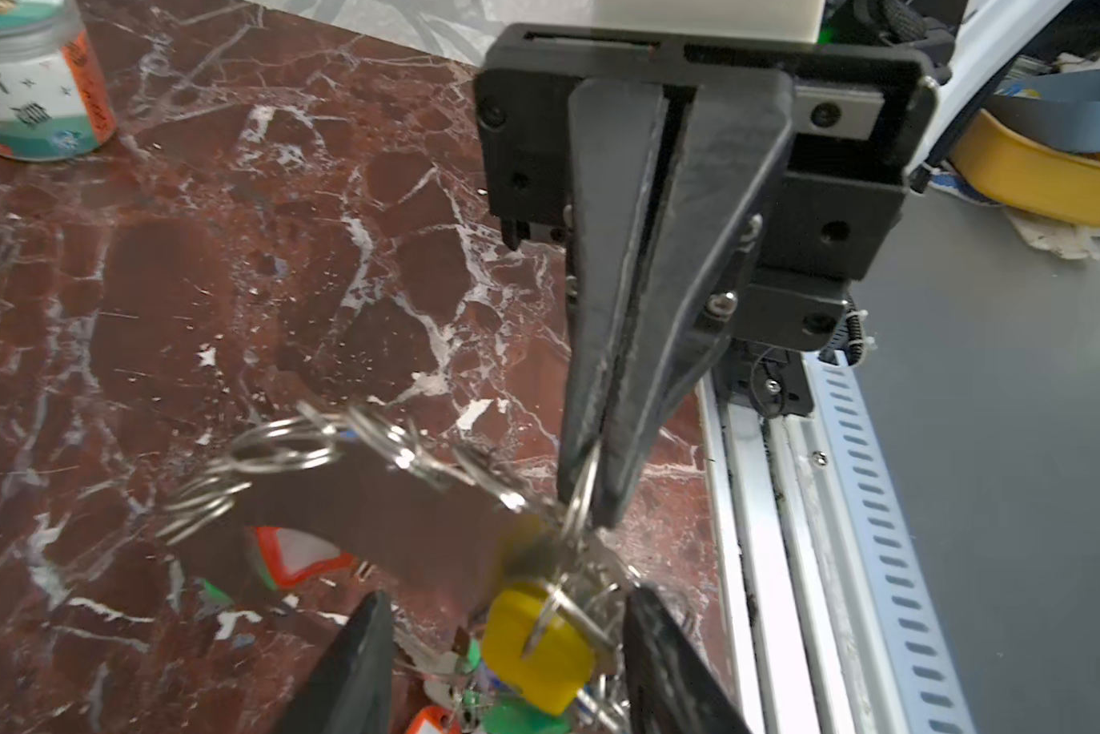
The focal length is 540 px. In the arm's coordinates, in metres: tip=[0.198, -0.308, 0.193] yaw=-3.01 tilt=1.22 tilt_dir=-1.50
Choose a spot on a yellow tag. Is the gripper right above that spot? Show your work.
Yellow tag: pixel (547, 674)
Going straight down, the gripper lands at: (501, 632)
Offset right in the picture: about 0.008 m
Offset up in the picture: about -0.005 m
Picture right, in the arm's axes = (cos(yaw), sin(yaw)) = (cos(-3.01), sin(-3.01)) = (-0.991, -0.131)
Picture up, in the arm's axes = (-sin(yaw), cos(yaw)) = (0.131, -0.991)
Move = offset right * picture right + offset up * picture up = 0.008 * (-0.991, -0.131) + (-0.005) * (0.131, -0.991) = (-0.009, 0.004) m
New position = tip + move = (0.198, -0.308) + (-0.009, 0.004) = (0.189, -0.304) m
Length of the move = sqrt((-0.009)^2 + 0.004^2) = 0.010 m
Lined up (within 0.02 m)? 0.010 < 0.02, so yes
